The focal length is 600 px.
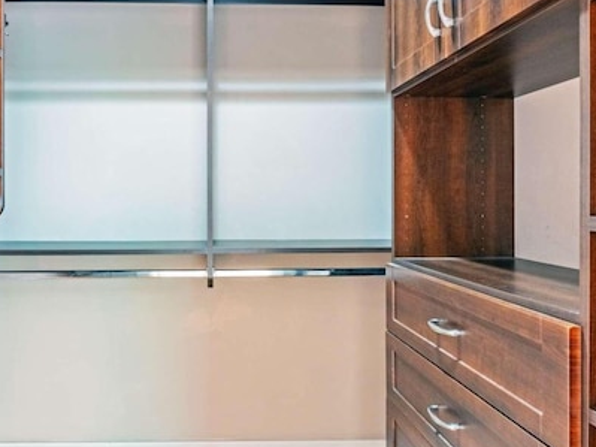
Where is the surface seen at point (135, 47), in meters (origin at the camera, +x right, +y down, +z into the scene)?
(-0.62, -0.67, 2.22)

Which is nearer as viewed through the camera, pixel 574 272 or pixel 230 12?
pixel 574 272

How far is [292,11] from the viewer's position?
231 centimetres

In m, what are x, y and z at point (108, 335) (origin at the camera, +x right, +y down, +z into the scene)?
(-0.73, 0.43, 2.28)

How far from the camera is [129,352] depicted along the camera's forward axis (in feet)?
7.52

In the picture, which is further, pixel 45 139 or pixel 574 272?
pixel 45 139

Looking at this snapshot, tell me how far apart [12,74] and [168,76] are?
0.59 metres

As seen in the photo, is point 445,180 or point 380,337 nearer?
point 445,180

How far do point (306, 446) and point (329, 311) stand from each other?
1.73 feet

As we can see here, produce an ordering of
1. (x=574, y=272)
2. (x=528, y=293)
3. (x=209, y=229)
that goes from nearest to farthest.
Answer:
(x=528, y=293) → (x=574, y=272) → (x=209, y=229)

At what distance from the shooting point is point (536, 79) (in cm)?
146

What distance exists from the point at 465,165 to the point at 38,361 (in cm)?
170

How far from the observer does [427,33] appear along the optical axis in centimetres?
136

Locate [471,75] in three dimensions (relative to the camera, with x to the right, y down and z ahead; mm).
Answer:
(390, -338, 1407)

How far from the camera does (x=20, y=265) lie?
2.23m

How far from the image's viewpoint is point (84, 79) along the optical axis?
2.21 m

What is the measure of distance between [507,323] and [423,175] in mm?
645

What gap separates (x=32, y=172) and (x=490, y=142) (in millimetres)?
1611

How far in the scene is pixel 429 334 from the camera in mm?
1399

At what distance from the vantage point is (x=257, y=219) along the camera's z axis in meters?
2.34

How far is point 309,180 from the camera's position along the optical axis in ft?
7.72

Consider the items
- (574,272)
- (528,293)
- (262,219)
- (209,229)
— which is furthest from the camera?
(262,219)

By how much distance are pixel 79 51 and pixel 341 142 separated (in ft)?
3.48
